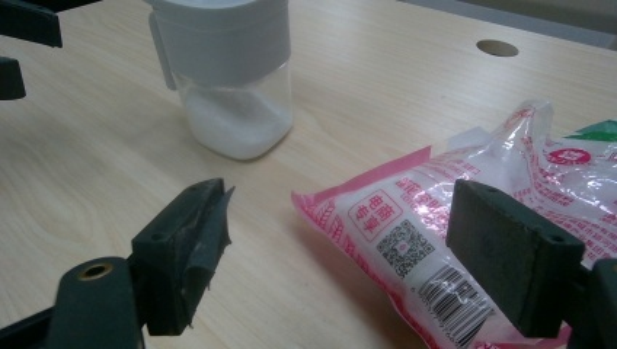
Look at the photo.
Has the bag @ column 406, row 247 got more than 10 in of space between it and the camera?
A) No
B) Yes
A
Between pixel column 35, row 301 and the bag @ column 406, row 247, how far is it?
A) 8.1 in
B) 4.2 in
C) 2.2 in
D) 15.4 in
A
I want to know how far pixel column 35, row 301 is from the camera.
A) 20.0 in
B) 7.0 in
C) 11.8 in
B
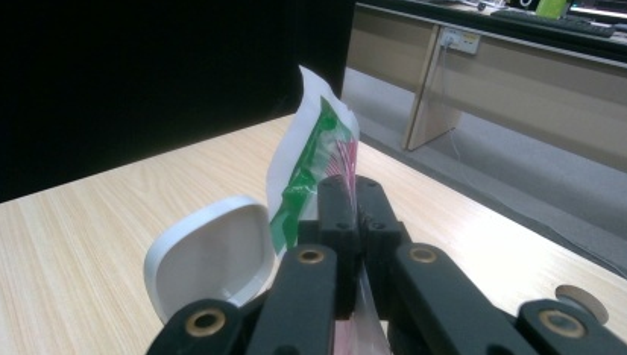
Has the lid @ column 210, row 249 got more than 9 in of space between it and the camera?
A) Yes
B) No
B
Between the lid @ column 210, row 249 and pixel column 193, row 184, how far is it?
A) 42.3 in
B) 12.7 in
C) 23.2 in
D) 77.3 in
B
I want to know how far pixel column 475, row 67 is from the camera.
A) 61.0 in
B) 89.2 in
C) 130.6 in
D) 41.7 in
A
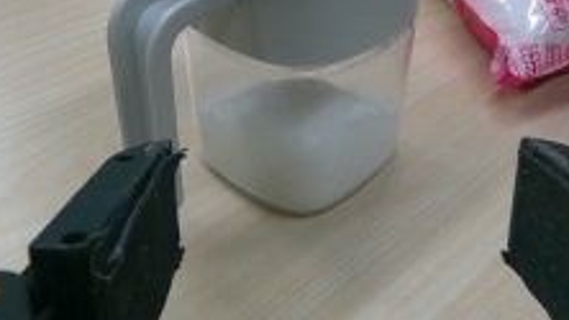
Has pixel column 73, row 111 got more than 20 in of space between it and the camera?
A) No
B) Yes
A
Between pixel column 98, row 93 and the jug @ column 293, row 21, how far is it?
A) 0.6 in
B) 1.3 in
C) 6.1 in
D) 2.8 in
C
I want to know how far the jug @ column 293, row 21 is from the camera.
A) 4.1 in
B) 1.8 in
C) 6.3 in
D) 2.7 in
C
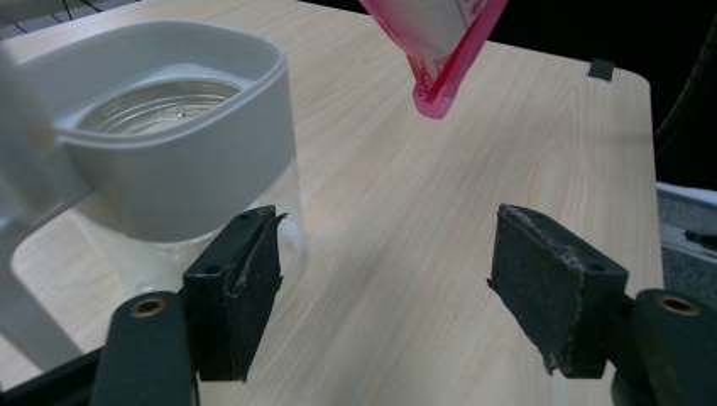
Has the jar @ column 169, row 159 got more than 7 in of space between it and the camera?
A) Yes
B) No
B
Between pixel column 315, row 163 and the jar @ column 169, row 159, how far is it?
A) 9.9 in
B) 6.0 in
B
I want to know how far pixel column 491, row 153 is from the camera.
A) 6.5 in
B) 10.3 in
B
